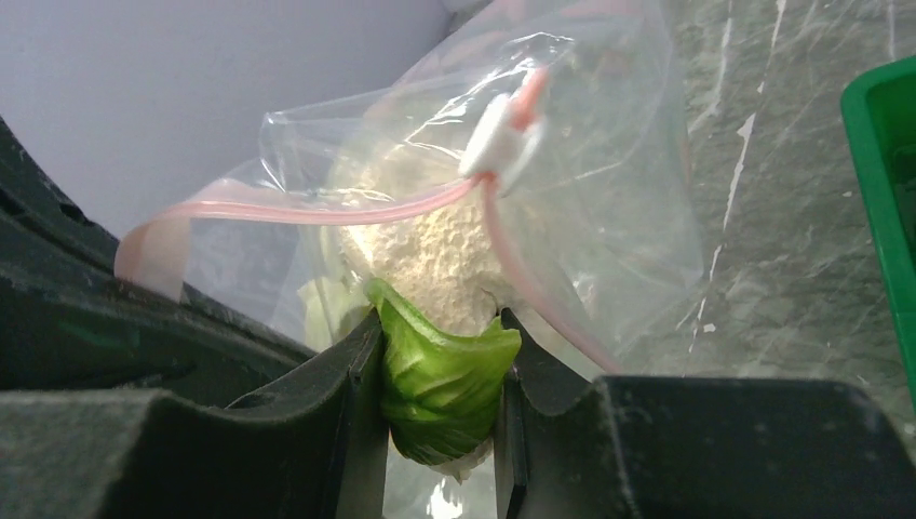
- From the camera, how far is the green tray at (879, 96) (inches)?
- ~10.4 inches
- Estimate how far the green tray at (879, 96) sits to the left or right of the gripper tips. (Unit: inches)
- 9.5 inches to the right
